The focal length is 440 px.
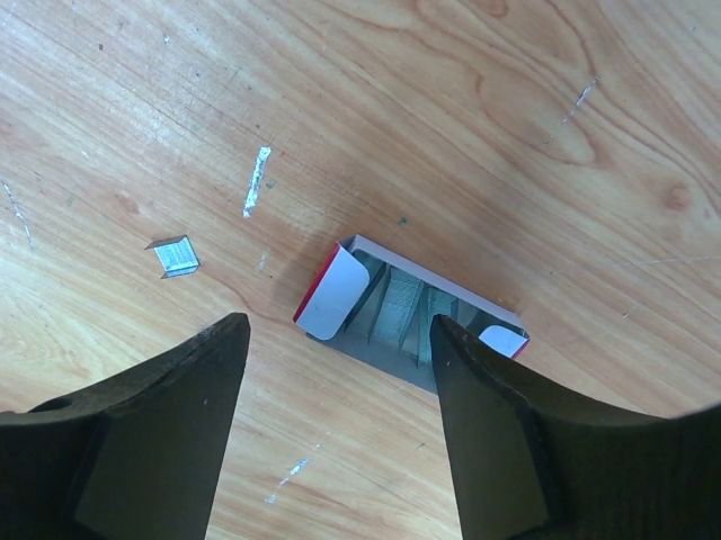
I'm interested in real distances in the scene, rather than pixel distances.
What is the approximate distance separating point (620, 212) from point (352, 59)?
3.89 inches

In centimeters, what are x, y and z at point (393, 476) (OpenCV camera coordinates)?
(1.8, 10.2, 21.3)

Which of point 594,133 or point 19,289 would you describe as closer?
point 594,133

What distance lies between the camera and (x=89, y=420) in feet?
0.21

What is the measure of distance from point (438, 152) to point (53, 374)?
0.19 meters

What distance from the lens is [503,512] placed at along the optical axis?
0.262 feet

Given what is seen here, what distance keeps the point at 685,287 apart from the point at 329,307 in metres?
0.13

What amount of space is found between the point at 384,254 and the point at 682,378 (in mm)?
132

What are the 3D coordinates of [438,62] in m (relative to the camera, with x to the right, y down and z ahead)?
(0.024, -0.059, 0.126)

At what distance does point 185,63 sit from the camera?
13.0cm

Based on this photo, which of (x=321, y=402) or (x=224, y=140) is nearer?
(x=224, y=140)

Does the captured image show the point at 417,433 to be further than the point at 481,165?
Yes

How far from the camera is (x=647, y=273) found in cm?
15.3

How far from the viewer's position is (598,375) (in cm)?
17.6

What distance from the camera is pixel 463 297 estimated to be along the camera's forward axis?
0.16 meters

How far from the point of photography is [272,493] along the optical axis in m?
0.23

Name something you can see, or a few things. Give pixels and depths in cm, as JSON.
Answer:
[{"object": "opened red-and-white box", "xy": [419, 318], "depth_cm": 15.9}, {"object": "thin strip", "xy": [257, 180], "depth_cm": 14.6}]

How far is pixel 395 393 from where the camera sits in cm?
18.7
